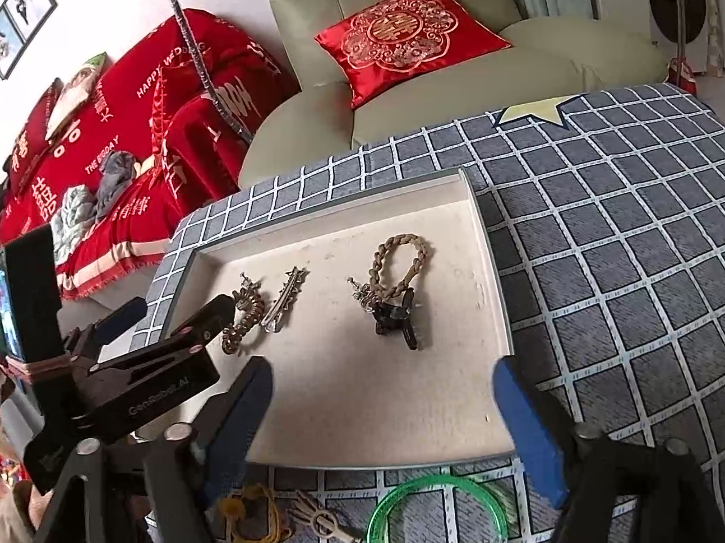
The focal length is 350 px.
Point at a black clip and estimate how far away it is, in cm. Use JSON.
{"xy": [392, 318], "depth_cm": 21.9}
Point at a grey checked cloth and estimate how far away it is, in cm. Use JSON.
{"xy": [672, 295], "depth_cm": 16.8}
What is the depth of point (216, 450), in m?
0.070
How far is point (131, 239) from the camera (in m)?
0.911
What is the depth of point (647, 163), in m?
0.235
